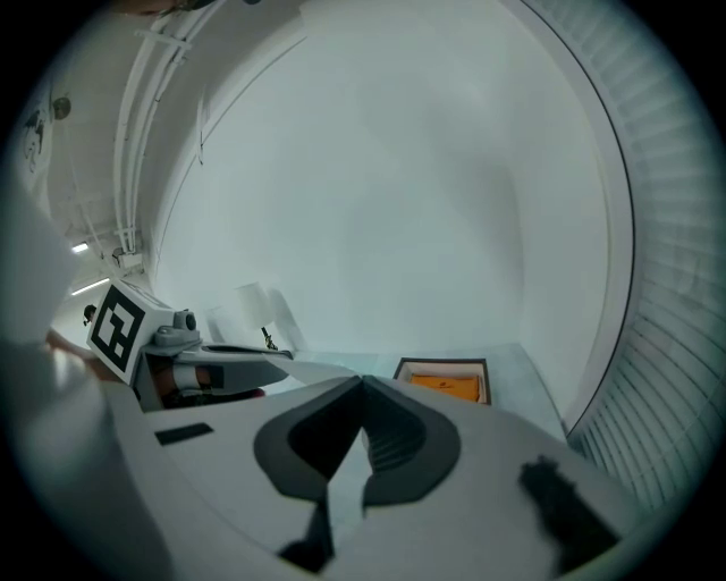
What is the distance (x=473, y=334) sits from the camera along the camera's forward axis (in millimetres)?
472

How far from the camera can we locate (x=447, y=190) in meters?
0.386

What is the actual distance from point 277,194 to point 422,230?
543 mm

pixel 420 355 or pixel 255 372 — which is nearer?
pixel 255 372

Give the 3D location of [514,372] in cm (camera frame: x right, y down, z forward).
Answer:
(39.5, 21.9, 33.8)

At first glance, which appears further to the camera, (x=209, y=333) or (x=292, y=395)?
(x=209, y=333)

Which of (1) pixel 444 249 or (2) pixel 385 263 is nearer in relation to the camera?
(1) pixel 444 249

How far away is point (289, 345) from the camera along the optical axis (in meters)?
0.795

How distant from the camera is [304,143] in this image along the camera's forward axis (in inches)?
18.38

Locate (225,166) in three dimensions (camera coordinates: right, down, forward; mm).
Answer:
(-712, -634, 620)

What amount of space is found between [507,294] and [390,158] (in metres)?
0.504

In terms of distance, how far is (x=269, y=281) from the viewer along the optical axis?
70.9 cm

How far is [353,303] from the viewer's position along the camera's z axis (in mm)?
588

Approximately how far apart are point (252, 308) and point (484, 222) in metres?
0.819

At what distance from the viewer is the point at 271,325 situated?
31.51 inches

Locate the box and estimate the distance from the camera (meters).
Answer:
[445, 384], 0.326 meters

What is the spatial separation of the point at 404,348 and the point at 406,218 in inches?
16.72

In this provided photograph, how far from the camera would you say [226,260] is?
80.0 centimetres
